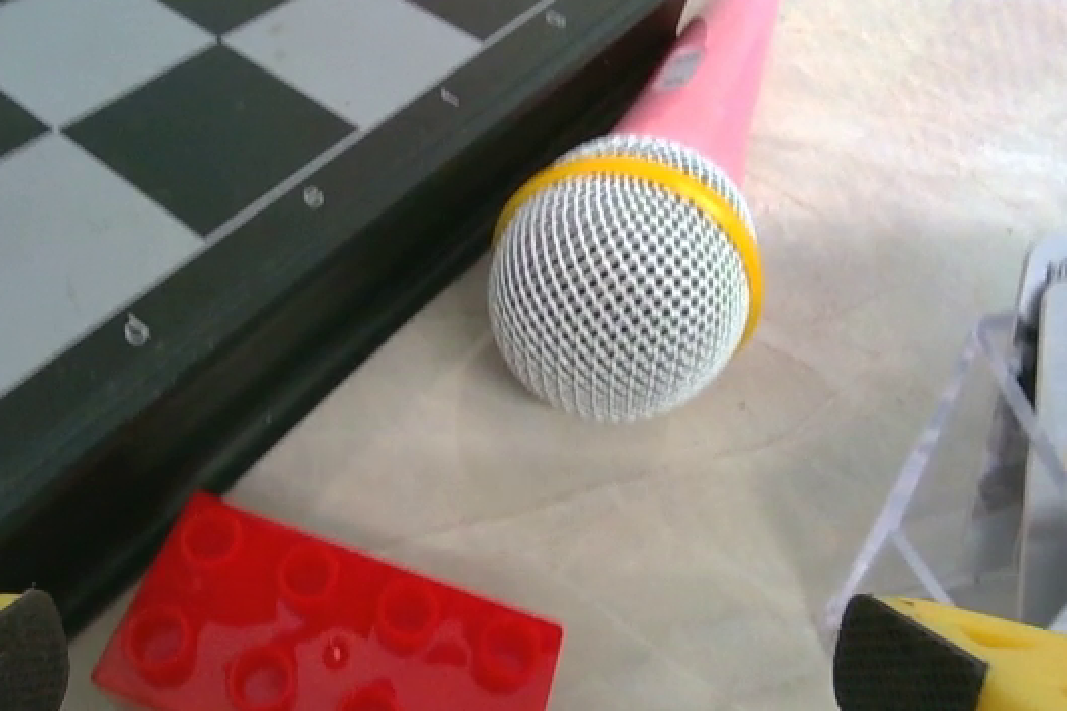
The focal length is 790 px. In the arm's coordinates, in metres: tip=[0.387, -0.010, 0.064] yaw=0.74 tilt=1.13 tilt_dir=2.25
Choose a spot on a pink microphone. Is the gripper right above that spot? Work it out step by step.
Pink microphone: at (625, 270)
Going straight down, the gripper lands at: (428, 702)
Offset right in the picture ≈ 0.030 m
Offset up in the picture ≈ 0.061 m
Picture right, in the arm's axes = (cos(yaw), sin(yaw)) = (cos(0.74), sin(0.74)) = (0.738, 0.674)
Picture up, in the arm's axes = (-sin(yaw), cos(yaw)) = (-0.674, 0.738)
Move = offset right × picture right + offset up × picture up = 0.030 × (0.738, 0.674) + 0.061 × (-0.674, 0.738) = (-0.019, 0.065) m
New position = tip + move = (0.387, -0.010) + (-0.019, 0.065) = (0.368, 0.055) m
Length of the move = √((-0.019)² + 0.065²) = 0.068 m
Lined up (within 0.02 m)? 0.068 ≥ 0.02, so no
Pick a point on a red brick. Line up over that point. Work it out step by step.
Red brick: at (331, 655)
Going straight down, the gripper lands at: (428, 702)
Offset right in the picture ≈ -0.015 m
Offset up in the picture ≈ 0.006 m
Picture right, in the arm's axes = (cos(yaw), sin(yaw)) = (cos(0.74), sin(0.74)) = (0.738, 0.674)
Picture up, in the arm's axes = (-sin(yaw), cos(yaw)) = (-0.674, 0.738)
Move = offset right × picture right + offset up × picture up = -0.015 × (0.738, 0.674) + 0.006 × (-0.674, 0.738) = (-0.015, -0.006) m
New position = tip + move = (0.387, -0.010) + (-0.015, -0.006) = (0.372, -0.016) m
Length of the move = √((-0.015)² + (-0.006)²) = 0.016 m
Already lined up (within 0.02 m)? 0.016 < 0.02, so yes
